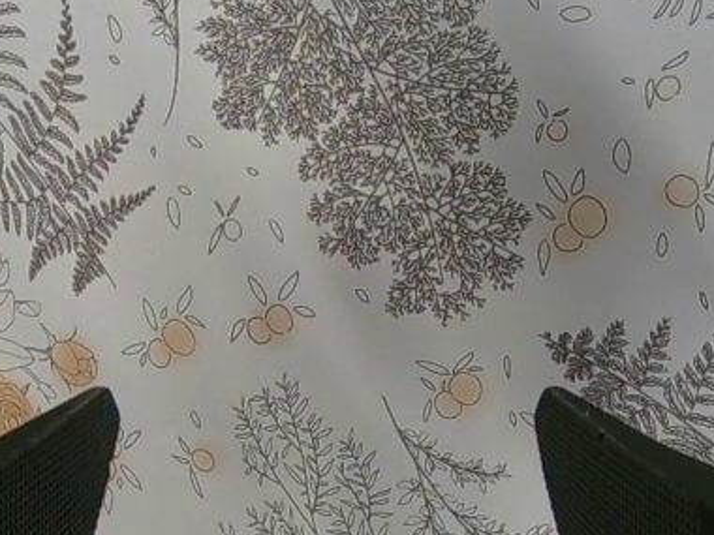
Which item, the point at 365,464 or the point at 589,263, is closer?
the point at 589,263

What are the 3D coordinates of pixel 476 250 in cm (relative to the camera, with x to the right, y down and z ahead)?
(3.4, -0.5, 21.1)

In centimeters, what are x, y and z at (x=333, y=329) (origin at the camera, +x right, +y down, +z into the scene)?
(-0.7, 1.9, 22.6)

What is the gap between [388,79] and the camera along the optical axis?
211mm

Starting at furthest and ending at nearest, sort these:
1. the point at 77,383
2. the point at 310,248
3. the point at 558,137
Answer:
1. the point at 77,383
2. the point at 310,248
3. the point at 558,137

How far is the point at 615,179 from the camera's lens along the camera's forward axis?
19.8cm

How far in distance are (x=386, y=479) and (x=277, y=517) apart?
4.2 cm

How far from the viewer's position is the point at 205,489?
248 millimetres

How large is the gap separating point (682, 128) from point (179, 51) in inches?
5.70

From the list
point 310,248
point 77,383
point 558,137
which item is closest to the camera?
point 558,137

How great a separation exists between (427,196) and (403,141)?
1.7 centimetres

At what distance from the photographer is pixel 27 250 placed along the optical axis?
0.830 ft

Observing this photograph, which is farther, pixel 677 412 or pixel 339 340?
pixel 339 340

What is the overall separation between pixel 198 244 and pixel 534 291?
0.105m

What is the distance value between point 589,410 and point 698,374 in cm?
8.7

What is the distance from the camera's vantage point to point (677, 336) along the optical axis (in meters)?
0.200

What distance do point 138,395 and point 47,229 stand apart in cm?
6.4

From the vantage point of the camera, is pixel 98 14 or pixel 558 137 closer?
pixel 558 137

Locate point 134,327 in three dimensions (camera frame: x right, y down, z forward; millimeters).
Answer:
(-75, 20, 246)

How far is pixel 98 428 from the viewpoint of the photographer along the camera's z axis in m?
0.134

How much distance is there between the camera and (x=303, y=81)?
21.7cm

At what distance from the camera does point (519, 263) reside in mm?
208

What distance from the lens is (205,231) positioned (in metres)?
0.233
